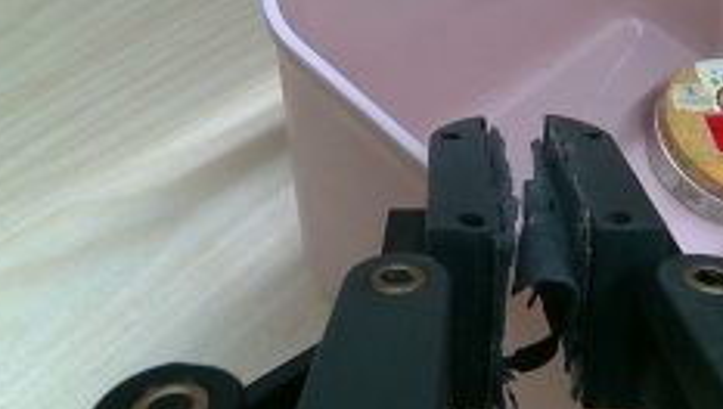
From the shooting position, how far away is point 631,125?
0.276m

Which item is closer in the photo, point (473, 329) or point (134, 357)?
point (473, 329)

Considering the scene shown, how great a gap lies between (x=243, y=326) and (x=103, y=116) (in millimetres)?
103

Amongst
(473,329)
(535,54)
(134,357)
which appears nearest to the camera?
(473,329)

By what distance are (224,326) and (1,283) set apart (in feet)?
0.239

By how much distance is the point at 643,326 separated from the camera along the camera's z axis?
74 millimetres

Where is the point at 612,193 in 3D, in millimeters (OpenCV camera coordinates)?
(32, -1, 83)

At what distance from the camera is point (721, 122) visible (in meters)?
0.249

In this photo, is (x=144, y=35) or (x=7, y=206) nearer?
(x=7, y=206)

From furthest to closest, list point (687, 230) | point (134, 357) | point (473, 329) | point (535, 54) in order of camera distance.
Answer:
1. point (535, 54)
2. point (687, 230)
3. point (134, 357)
4. point (473, 329)

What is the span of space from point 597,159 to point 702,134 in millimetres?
186

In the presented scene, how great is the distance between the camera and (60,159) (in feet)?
0.859

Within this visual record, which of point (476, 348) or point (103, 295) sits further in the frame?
point (103, 295)

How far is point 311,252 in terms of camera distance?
21.8 cm

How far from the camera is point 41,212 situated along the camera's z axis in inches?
9.89

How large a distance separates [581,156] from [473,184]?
1.7 cm

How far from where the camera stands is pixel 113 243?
0.246 m

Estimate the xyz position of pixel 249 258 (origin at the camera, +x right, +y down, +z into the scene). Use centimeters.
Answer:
(-3.7, 1.8, 24.4)

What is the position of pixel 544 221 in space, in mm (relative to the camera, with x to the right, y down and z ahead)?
(25, 2, 89)

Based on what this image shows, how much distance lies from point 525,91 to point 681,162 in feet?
0.235

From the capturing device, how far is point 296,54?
11.6 centimetres

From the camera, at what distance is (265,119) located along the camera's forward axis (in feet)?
0.898

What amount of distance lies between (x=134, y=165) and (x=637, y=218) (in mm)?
218
